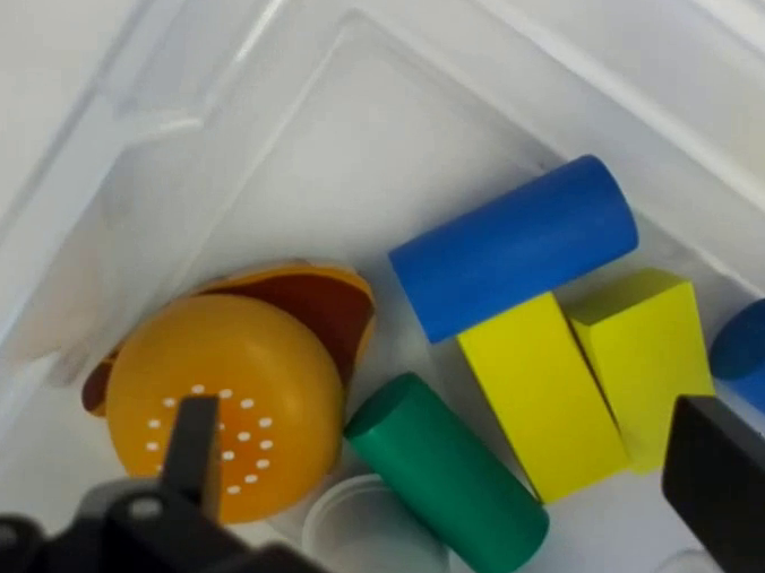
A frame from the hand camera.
Input: I'm about to grab the green cylindrical block at 447,477. How wide is it? I need it in metres. Just the number.
Output: 0.028
Input: What's the spatial distance between the open lunchbox at 63,189 and the white-dotted orange toy bun at 234,374? I need it in metres. Just the number.
Output: 0.098
Input: I'm curious how long the green cylindrical block at 447,477 is. I need it in metres. Just the number.
Output: 0.065
